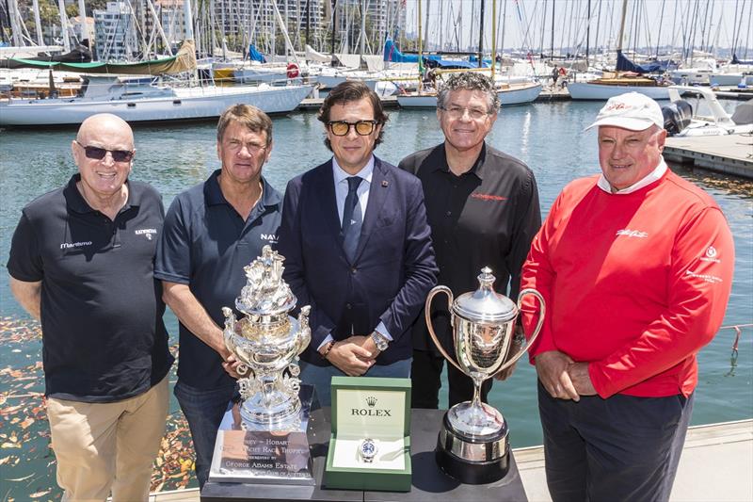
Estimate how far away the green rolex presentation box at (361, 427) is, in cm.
184.7
